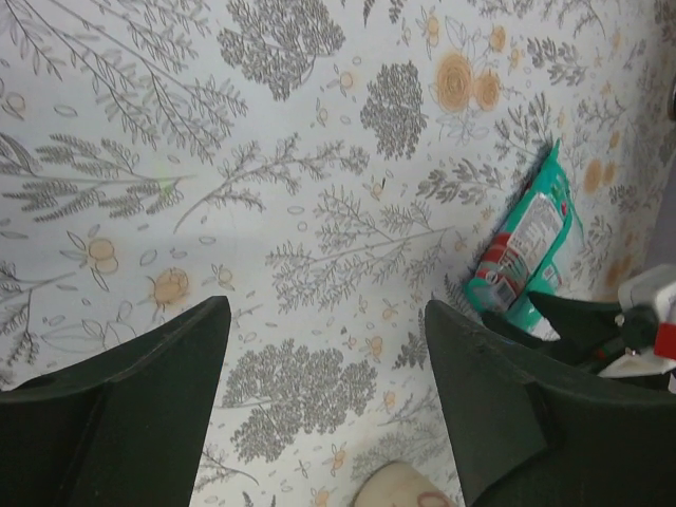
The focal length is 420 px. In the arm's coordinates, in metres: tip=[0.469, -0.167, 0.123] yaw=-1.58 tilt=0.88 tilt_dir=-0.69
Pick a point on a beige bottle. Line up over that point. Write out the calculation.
Beige bottle: at (397, 485)
Going straight down, the gripper lands at: (218, 255)
Offset right in the picture ≈ 0.134 m
Offset up in the picture ≈ -0.211 m
Picture right, in the arm's axes = (cos(yaw), sin(yaw)) = (cos(-1.58), sin(-1.58)) = (-0.009, -1.000)
Picture up, in the arm's axes = (-sin(yaw), cos(yaw)) = (1.000, -0.009)
Move = offset right × picture right + offset up × picture up = 0.134 × (-0.009, -1.000) + (-0.211) × (1.000, -0.009) = (-0.212, -0.132) m
Goal = tip + move = (0.469, -0.167) + (-0.212, -0.132) = (0.257, -0.299) m
Distance to move = √((-0.212)² + (-0.132)²) = 0.250 m
Already lined up (within 0.02 m)? 0.250 ≥ 0.02, so no
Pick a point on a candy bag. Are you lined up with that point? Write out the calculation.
Candy bag: at (533, 250)
Going straight down, the gripper lands at: (218, 255)
Offset right in the picture ≈ 0.288 m
Offset up in the picture ≈ -0.030 m
Picture right, in the arm's axes = (cos(yaw), sin(yaw)) = (cos(-1.58), sin(-1.58)) = (-0.009, -1.000)
Picture up, in the arm's axes = (-sin(yaw), cos(yaw)) = (1.000, -0.009)
Move = offset right × picture right + offset up × picture up = 0.288 × (-0.009, -1.000) + (-0.030) × (1.000, -0.009) = (-0.033, -0.288) m
Goal = tip + move = (0.469, -0.167) + (-0.033, -0.288) = (0.436, -0.455) m
Distance to move = √((-0.033)² + (-0.288)²) = 0.290 m
Lined up (within 0.02 m)? 0.290 ≥ 0.02, so no
